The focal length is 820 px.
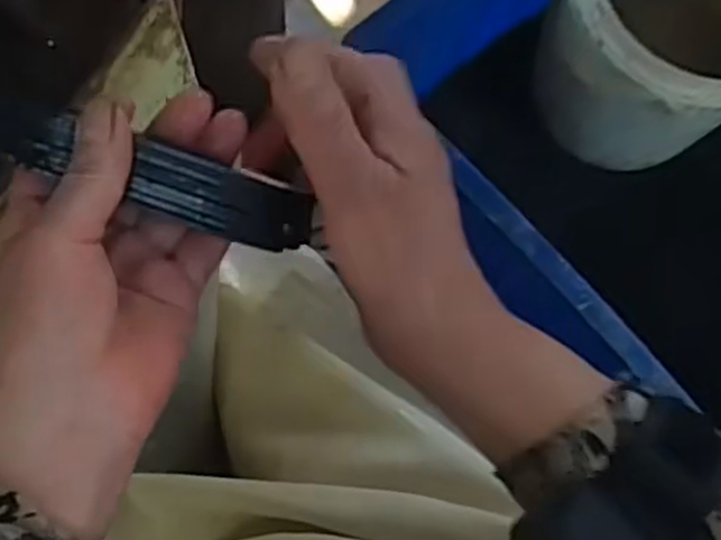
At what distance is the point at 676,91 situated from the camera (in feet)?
1.688

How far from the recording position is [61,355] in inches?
10.27

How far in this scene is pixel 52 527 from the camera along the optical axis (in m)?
0.246

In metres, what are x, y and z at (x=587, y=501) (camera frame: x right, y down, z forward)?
(0.073, 0.077, 0.265)

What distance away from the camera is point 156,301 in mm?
312

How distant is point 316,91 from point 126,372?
11.7 cm

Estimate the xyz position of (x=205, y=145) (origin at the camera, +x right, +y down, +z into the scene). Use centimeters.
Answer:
(-6.3, -4.7, 33.2)

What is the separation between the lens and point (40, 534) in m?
0.243

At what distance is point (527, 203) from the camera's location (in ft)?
2.170

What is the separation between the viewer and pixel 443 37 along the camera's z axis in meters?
0.591

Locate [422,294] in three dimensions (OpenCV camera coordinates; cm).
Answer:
(2.0, 1.0, 28.9)

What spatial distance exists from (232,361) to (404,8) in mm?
256

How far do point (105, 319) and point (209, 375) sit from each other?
1.041 ft

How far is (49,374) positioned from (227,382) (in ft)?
1.068

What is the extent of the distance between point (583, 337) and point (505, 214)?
0.276 feet

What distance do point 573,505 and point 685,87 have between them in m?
0.322

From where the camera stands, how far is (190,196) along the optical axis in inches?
12.52

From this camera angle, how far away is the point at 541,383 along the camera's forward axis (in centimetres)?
28.7
